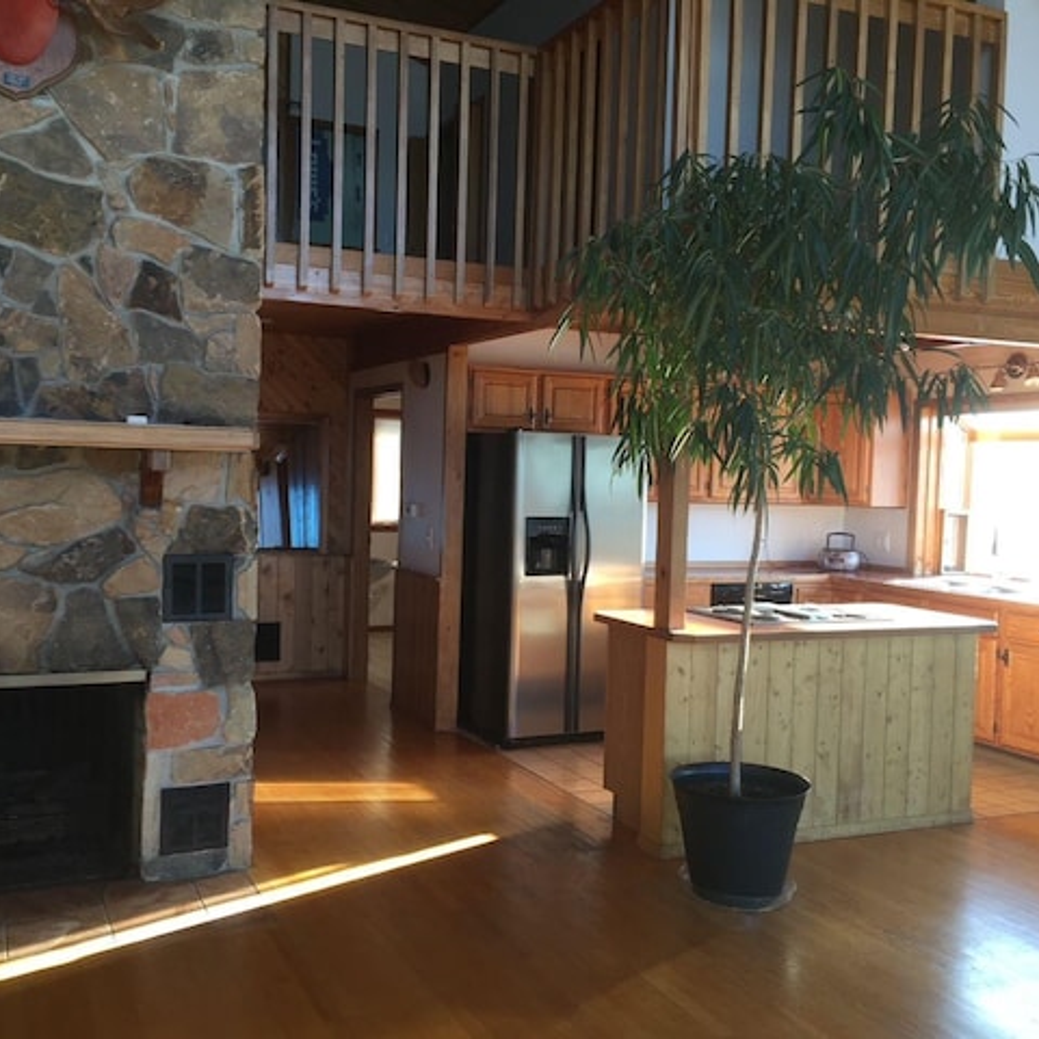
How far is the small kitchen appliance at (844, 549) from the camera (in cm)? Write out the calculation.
Edge pixels: (820, 556), (863, 556)
True size ≈ 27.3 cm
Apparent size = 863 - 820 = 43 px
Focal length ≈ 1170 px
Depth = focal length · true size / apparent size = 1170 · 27.3 / 43 = 742.8 cm
